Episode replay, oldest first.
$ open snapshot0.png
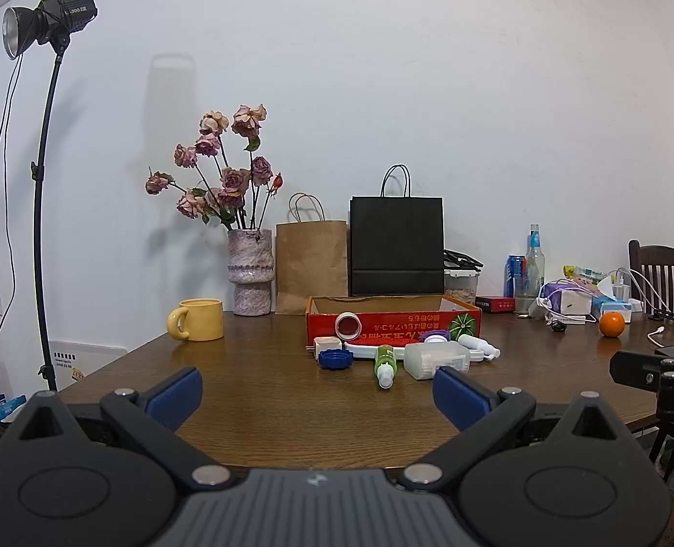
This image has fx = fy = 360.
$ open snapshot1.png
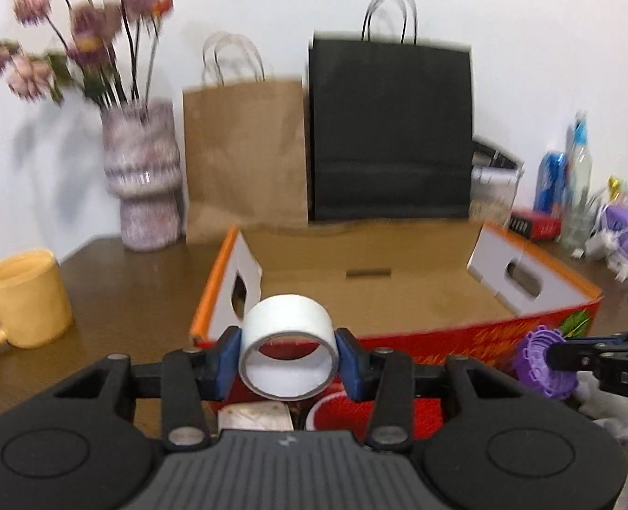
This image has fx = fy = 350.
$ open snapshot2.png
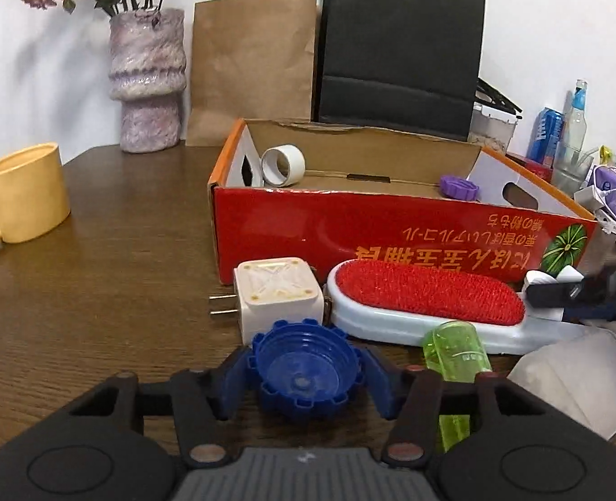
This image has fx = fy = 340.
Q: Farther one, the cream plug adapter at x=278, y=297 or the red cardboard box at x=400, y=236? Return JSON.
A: {"value": "red cardboard box"}
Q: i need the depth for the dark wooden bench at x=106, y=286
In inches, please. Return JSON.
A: {"value_in": 8.3}
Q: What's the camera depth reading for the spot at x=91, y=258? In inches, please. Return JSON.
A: {"value_in": 9.3}
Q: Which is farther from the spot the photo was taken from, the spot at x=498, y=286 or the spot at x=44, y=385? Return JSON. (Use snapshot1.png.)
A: {"value": "spot at x=498, y=286"}
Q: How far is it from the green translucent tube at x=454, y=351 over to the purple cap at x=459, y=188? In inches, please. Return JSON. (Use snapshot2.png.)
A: {"value_in": 11.8}
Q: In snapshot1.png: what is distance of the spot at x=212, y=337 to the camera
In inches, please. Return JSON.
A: {"value_in": 8.4}
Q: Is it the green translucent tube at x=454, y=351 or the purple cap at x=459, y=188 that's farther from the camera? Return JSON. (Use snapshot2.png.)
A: {"value": "purple cap"}
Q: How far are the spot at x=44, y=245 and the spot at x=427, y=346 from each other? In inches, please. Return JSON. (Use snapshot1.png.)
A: {"value_in": 32.1}
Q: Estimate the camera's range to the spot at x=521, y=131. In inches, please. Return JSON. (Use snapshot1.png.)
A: {"value_in": 23.5}
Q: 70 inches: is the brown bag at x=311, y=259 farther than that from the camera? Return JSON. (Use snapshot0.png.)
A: {"value": false}
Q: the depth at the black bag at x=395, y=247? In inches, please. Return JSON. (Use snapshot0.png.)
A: {"value_in": 38.3}
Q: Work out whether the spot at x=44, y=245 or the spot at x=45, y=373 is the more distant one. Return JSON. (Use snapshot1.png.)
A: {"value": "spot at x=44, y=245"}
